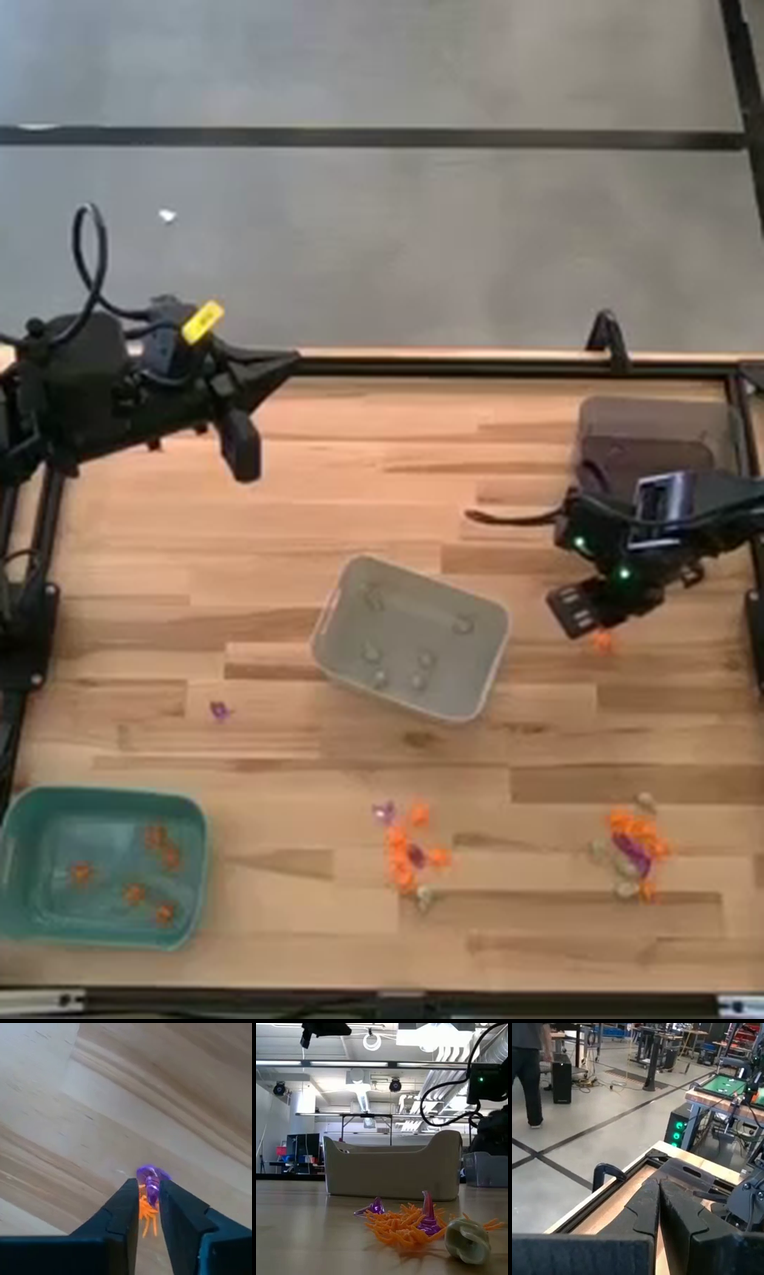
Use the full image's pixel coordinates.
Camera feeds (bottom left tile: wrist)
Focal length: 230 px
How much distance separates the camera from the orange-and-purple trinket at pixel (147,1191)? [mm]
126 millimeters

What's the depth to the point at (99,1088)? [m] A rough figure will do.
0.11 meters

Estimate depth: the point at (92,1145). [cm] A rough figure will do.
13 centimeters

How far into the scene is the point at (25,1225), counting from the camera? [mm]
160 millimeters

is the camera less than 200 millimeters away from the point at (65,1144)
yep

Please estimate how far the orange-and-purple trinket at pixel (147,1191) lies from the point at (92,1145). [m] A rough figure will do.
0.04 meters

